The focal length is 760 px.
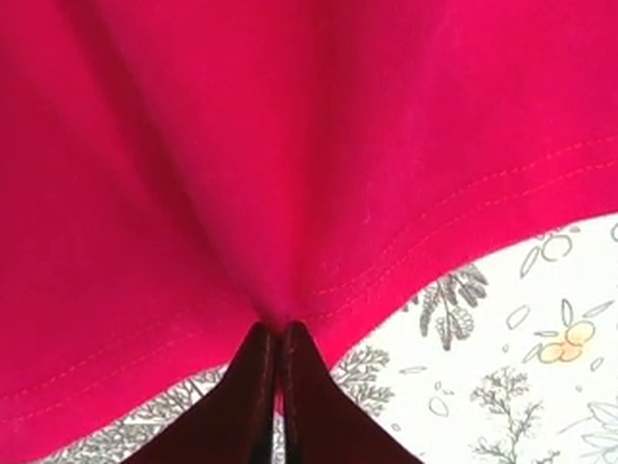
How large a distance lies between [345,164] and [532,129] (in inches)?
1.50

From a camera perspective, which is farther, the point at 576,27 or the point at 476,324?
the point at 476,324

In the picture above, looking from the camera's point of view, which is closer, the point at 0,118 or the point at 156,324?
the point at 0,118

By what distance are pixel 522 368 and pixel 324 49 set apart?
5.00 inches

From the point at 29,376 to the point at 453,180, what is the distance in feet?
0.340

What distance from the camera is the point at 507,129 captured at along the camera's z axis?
14.9 cm

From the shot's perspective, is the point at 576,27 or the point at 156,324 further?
the point at 156,324

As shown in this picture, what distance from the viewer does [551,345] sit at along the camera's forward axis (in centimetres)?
21.4

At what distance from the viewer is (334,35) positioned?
0.130 m

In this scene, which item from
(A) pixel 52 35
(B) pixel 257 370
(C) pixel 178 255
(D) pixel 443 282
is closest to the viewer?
(B) pixel 257 370

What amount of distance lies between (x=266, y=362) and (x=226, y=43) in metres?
0.055

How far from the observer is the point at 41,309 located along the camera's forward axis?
162 millimetres

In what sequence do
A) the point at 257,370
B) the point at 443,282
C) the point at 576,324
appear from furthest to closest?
the point at 576,324 → the point at 443,282 → the point at 257,370

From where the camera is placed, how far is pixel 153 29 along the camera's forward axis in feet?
0.413

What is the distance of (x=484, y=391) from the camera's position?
22.3 cm

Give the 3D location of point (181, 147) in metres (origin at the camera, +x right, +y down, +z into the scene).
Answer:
(-0.024, -0.016, 0.140)

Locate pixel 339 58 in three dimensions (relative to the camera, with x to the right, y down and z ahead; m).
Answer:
(0.005, -0.030, 0.132)

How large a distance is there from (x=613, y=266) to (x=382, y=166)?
0.087 meters

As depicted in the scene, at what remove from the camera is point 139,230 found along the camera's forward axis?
15.6cm

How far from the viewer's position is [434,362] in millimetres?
210

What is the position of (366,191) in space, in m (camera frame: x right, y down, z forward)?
(0.011, -0.008, 0.146)

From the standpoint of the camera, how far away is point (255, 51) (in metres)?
0.130
